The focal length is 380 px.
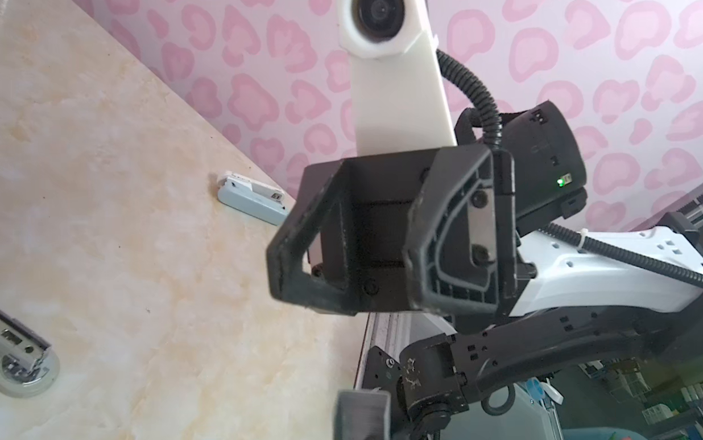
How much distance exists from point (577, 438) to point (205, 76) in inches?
63.14

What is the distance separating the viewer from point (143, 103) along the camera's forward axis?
1.871 ft

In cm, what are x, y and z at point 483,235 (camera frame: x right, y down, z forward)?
(5.5, 0.6, 15.4)

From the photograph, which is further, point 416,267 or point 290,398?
point 290,398

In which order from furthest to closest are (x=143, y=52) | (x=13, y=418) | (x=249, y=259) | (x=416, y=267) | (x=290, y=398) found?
(x=143, y=52)
(x=249, y=259)
(x=290, y=398)
(x=13, y=418)
(x=416, y=267)

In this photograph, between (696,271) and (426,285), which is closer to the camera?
(426,285)

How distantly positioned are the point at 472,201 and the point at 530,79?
20.50 inches

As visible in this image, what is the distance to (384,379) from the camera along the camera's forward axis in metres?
0.542

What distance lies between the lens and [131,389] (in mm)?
348

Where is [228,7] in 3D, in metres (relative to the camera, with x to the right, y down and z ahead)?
(-0.186, -0.303, 0.622)

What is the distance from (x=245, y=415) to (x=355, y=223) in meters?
0.304

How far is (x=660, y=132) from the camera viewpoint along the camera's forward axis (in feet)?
1.851

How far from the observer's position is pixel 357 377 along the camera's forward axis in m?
0.530

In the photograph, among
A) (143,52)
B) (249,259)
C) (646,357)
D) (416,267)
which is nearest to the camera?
(416,267)

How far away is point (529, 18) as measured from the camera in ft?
1.780

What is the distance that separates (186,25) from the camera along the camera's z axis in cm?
64.5

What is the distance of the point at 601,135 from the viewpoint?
58.7 centimetres

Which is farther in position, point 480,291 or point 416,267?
point 480,291

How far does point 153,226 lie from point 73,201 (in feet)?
0.247

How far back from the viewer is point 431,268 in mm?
112

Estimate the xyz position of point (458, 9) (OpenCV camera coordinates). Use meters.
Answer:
(0.157, -0.284, 0.557)

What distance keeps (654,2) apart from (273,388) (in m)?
0.677

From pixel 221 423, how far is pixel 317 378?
0.134 m
